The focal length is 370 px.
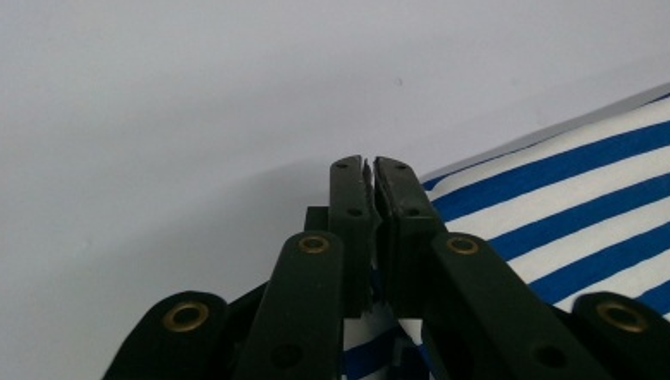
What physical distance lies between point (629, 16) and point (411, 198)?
7.40 inches

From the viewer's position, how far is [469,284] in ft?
0.206

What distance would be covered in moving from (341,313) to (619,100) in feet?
0.578

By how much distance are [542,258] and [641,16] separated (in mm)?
154

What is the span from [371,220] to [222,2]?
116 mm

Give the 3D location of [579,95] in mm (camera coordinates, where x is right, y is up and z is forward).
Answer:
(108, 42, 161)

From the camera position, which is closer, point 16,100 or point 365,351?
point 365,351

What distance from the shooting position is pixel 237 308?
6.8cm

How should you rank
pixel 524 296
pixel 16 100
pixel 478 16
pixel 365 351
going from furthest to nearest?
pixel 478 16
pixel 16 100
pixel 365 351
pixel 524 296

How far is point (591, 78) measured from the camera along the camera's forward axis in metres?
0.165

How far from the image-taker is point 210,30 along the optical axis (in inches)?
5.59

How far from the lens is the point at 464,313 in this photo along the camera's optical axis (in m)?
0.060

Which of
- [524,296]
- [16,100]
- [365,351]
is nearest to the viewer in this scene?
[524,296]

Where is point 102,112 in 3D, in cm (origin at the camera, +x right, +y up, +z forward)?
(-7.7, 2.6, 12.4)

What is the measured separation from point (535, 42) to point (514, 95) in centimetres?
3.4

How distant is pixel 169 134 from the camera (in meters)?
0.125

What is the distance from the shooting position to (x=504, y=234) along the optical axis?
0.121 m

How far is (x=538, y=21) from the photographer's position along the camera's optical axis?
0.171 metres

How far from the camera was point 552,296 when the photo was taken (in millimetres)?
124

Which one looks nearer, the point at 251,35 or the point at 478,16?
the point at 251,35

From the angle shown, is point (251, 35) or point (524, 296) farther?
point (251, 35)

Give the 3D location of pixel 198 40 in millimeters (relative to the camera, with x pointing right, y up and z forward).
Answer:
(-51, 56, 140)

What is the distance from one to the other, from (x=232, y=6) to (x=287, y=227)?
0.092 meters
